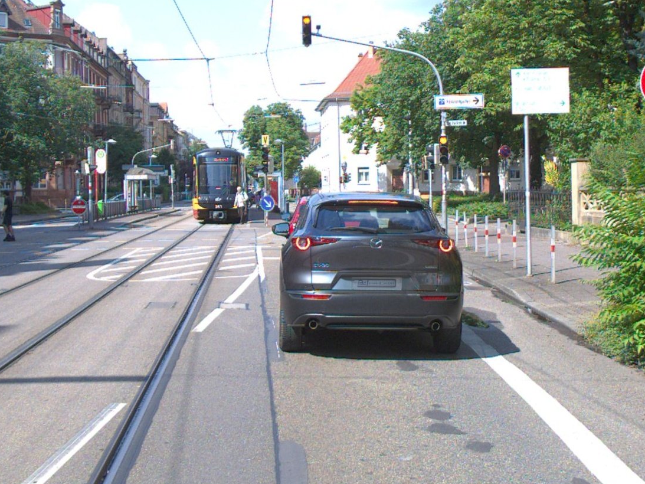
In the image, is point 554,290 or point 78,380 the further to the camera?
point 554,290

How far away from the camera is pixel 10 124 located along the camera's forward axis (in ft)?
213

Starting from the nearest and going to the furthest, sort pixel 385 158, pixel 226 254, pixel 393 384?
pixel 393 384 < pixel 226 254 < pixel 385 158

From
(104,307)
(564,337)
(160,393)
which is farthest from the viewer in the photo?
(104,307)

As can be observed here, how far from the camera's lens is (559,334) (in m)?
11.0

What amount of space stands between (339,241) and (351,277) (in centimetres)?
40

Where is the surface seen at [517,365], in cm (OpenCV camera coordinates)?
(180, 108, 879)

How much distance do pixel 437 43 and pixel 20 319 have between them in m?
36.3

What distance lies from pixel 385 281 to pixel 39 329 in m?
4.37

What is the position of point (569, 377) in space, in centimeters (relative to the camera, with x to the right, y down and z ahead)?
(214, 112, 829)

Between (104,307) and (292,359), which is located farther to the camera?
(104,307)

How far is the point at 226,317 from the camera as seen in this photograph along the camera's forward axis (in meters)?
11.9

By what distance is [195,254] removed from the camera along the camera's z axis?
23816 mm

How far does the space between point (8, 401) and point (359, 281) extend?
328cm

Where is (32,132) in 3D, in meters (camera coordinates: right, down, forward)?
(-20.89, -7.50, 68.65)

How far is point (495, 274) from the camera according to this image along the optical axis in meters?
17.6

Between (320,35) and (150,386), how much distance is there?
21895mm

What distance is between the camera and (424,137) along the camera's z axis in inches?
1930

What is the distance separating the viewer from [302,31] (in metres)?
28.0

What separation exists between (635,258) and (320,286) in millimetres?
3357

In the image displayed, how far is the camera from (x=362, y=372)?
8.43 m

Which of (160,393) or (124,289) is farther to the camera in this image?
(124,289)

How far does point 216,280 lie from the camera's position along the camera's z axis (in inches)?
655
